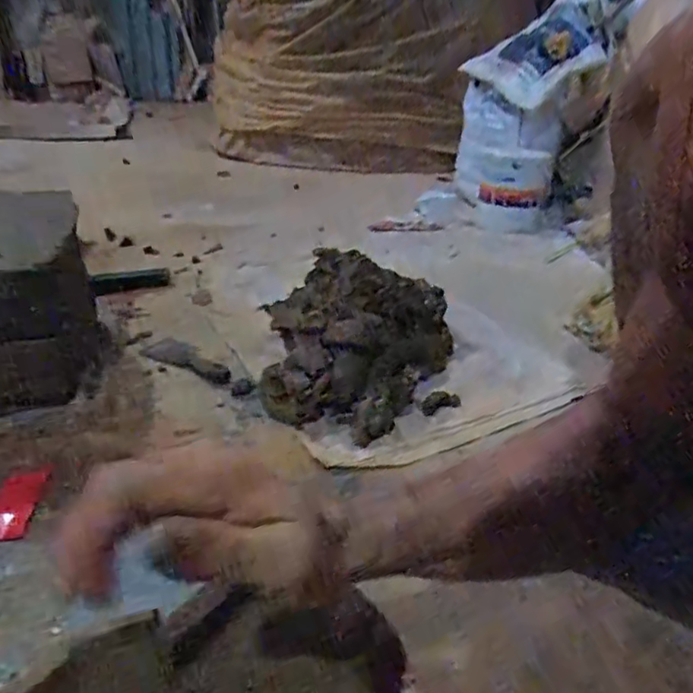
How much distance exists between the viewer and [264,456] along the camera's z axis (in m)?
0.760

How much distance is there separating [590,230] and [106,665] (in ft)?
4.535

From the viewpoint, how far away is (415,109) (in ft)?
6.559

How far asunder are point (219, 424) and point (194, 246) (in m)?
0.678

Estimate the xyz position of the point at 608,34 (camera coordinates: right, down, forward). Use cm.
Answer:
(66.1, -78.8, 153.3)

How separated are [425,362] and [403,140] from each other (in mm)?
1356

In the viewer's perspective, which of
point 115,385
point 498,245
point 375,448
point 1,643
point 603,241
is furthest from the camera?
point 498,245

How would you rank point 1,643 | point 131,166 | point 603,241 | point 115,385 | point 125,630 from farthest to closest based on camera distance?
1. point 603,241
2. point 131,166
3. point 115,385
4. point 1,643
5. point 125,630

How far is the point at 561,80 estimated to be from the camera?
148.5 centimetres

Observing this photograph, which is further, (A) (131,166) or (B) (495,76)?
(B) (495,76)

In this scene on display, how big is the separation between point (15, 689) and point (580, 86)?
1627 mm

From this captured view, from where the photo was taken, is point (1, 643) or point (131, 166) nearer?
point (1, 643)

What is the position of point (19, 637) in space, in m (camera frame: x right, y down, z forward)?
(-0.286, 0.255, 0.531)

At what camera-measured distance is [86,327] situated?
38.27 inches

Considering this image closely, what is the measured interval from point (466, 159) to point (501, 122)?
0.437 ft

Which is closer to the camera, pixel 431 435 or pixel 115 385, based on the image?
pixel 431 435

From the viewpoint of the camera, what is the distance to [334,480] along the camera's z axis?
71.9cm

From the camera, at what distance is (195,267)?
4.252 ft

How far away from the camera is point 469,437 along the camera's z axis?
802 mm

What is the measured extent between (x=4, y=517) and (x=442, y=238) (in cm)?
116.3

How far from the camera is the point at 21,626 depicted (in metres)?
0.542

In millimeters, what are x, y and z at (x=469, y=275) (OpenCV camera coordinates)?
(309, -178, 1518)

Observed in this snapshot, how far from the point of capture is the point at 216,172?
6.234ft
